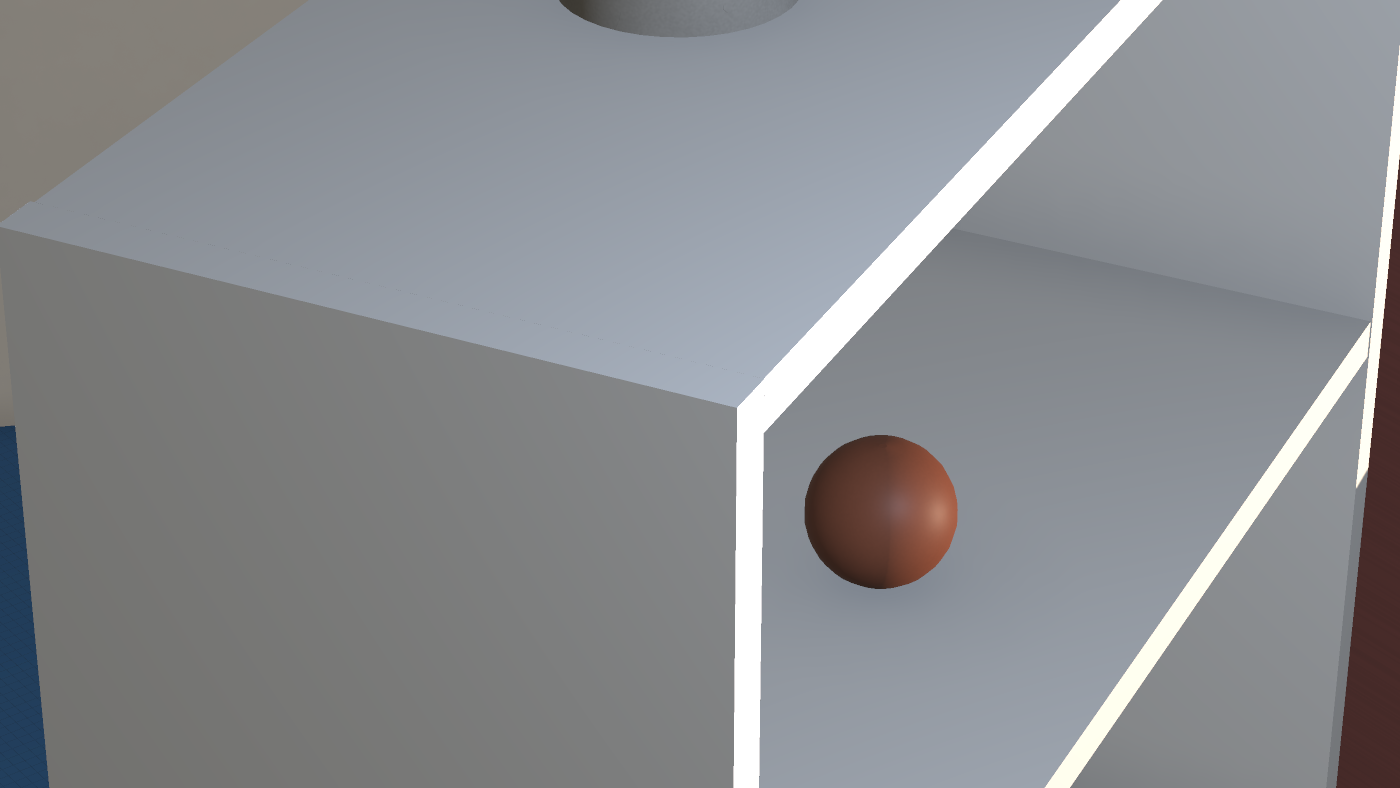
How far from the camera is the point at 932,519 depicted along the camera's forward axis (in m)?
1.11

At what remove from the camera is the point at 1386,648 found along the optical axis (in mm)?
1645

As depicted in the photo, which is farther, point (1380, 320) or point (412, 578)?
point (1380, 320)

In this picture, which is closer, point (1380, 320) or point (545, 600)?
point (545, 600)

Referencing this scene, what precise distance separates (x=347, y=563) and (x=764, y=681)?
25.6 centimetres

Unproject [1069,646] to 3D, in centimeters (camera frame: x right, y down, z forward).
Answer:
(10.1, 6.9, 111.1)

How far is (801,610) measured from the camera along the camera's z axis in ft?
3.70

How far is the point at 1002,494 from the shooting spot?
46.46 inches

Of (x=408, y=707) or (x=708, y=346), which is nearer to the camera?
(x=708, y=346)

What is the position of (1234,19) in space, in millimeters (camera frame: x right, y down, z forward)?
(164, -115, 1243)

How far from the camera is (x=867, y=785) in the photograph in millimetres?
1055

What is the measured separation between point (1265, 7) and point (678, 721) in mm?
472

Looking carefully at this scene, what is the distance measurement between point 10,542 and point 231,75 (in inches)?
105.37

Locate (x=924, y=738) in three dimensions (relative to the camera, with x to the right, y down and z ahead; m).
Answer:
(0.059, 0.091, 1.073)

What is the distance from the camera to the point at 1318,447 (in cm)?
130.0

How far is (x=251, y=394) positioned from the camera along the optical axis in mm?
851

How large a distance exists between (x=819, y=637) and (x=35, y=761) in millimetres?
2234

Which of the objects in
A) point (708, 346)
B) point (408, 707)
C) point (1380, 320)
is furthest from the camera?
point (1380, 320)

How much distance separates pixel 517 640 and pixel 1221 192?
0.48 meters

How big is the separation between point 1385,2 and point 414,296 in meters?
0.48

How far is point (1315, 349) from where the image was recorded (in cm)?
125.5

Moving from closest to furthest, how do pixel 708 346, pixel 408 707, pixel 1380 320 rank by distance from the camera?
1. pixel 708 346
2. pixel 408 707
3. pixel 1380 320

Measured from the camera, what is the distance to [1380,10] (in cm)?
122.0
